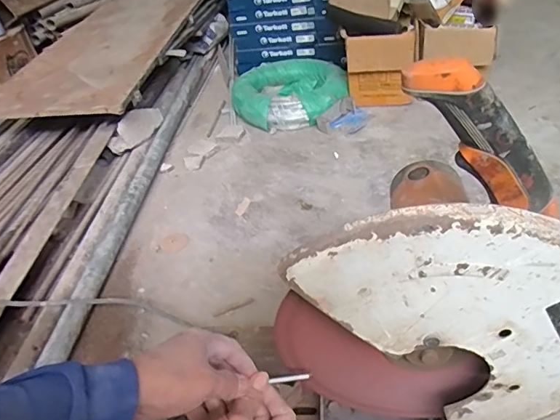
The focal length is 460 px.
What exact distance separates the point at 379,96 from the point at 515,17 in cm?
101.7

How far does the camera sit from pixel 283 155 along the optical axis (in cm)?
142.1

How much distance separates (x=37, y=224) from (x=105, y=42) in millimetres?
830

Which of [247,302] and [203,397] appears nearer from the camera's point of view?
[203,397]

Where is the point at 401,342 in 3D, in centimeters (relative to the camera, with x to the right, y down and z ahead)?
(10.8, 11.7, 40.6)

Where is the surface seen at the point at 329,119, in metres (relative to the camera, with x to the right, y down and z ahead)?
(0.163, -0.300, 1.498)

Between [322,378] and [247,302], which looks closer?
[322,378]

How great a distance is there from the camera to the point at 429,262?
0.36 metres

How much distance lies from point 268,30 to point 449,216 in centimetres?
160.4

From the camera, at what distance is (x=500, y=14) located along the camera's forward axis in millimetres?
1440

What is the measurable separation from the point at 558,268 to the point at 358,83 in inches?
50.57

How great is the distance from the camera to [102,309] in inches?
39.64

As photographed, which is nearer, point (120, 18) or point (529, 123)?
point (529, 123)

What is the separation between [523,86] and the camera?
1606 mm

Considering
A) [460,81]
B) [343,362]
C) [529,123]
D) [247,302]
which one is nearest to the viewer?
[460,81]

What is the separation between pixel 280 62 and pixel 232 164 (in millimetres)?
627

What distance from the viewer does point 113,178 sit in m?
1.38

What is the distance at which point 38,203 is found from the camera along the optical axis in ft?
4.10

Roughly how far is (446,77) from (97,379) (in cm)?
35.5

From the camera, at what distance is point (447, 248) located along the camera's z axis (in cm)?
34.8

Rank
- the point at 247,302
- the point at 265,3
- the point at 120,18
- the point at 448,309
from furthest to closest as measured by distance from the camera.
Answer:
the point at 120,18
the point at 265,3
the point at 247,302
the point at 448,309

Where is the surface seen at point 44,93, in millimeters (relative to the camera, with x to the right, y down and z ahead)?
(-723, -361, 1444)

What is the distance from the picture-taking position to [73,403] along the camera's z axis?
13.47 inches
